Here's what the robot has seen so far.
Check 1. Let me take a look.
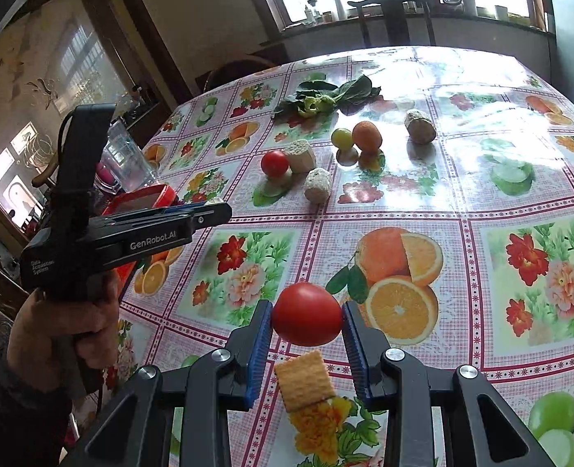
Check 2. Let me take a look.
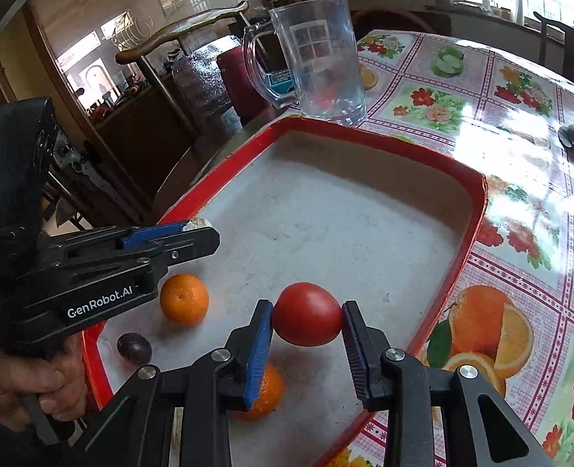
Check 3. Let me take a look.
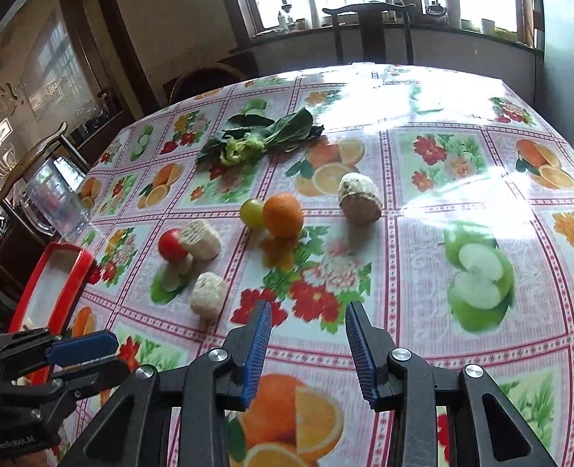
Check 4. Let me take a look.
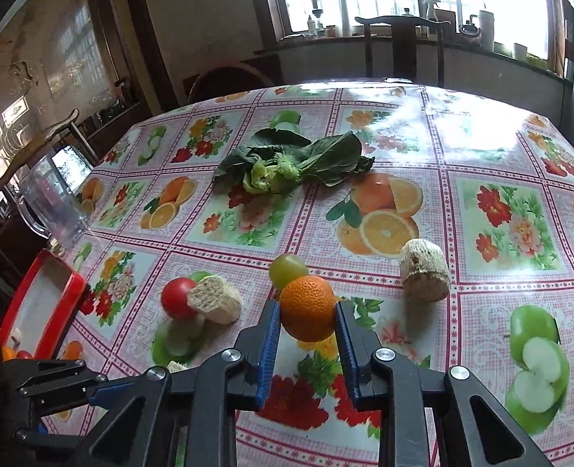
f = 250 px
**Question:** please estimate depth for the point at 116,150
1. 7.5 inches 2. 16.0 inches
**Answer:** 2.

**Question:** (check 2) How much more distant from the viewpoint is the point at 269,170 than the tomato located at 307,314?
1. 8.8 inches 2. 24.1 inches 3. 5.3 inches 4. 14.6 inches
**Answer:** 3.

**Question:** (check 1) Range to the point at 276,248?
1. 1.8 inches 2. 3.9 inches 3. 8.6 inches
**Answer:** 3.

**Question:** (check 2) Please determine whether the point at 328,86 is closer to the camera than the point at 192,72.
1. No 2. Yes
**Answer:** 2.

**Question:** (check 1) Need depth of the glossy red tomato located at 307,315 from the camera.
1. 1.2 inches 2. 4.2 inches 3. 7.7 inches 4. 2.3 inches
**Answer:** 2.

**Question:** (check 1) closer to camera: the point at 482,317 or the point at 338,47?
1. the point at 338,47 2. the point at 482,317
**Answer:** 2.

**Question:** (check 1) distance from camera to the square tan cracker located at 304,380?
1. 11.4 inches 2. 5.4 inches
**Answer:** 2.

